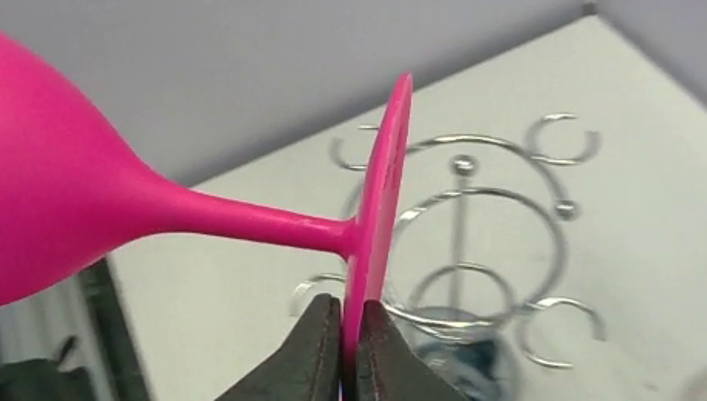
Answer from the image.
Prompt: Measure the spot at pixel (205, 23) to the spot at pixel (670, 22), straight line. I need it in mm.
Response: distance from the spot at pixel (205, 23) to the spot at pixel (670, 22) is roughly 539 millimeters

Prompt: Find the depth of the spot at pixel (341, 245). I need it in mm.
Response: In this image, the depth of the spot at pixel (341, 245) is roughly 145 millimeters.

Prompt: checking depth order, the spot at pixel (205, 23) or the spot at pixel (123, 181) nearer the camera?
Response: Weighing the spot at pixel (205, 23) against the spot at pixel (123, 181) for camera distance, the nearer is the spot at pixel (123, 181).

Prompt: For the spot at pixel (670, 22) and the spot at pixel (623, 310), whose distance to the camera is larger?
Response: In terms of distance to the camera, between the spot at pixel (670, 22) and the spot at pixel (623, 310) the larger belongs to the spot at pixel (670, 22).

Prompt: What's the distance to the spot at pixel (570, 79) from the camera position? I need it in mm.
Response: The z-distance from the camera to the spot at pixel (570, 79) is 843 millimeters.

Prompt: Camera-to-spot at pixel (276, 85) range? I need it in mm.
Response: The camera is separated from the spot at pixel (276, 85) by 778 millimeters.

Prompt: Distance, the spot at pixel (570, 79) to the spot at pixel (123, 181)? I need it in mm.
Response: Straight-line distance, the spot at pixel (570, 79) to the spot at pixel (123, 181): 782 millimeters.

